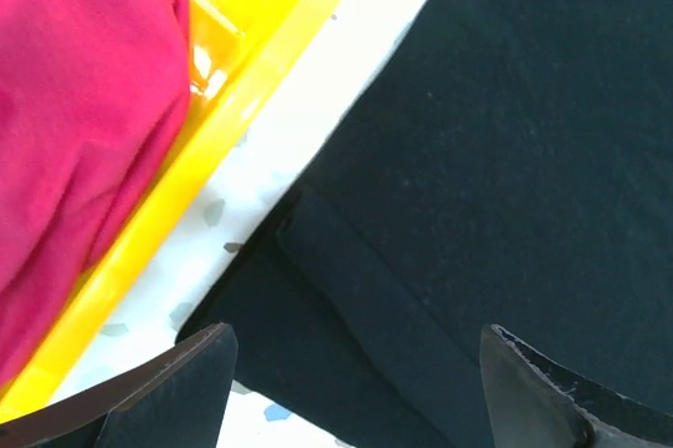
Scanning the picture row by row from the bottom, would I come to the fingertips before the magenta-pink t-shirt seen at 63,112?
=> Yes.
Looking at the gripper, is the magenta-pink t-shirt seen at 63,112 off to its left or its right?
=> Easy: left.
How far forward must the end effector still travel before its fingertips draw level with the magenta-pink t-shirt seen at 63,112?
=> It's 5.3 centimeters.
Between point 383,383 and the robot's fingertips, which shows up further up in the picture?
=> In the picture, the robot's fingertips appear further up.
